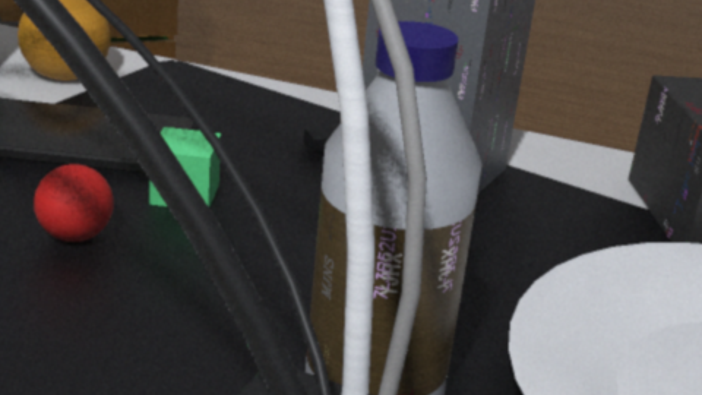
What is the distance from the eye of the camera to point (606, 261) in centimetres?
55.0

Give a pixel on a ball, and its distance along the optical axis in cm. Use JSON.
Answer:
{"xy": [73, 202], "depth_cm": 53.0}

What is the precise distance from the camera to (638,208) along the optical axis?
0.65 metres

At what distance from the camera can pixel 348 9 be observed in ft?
0.92

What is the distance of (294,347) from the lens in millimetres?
490

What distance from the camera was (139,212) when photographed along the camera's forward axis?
588mm

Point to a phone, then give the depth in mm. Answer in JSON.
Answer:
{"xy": [43, 133], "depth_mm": 646}
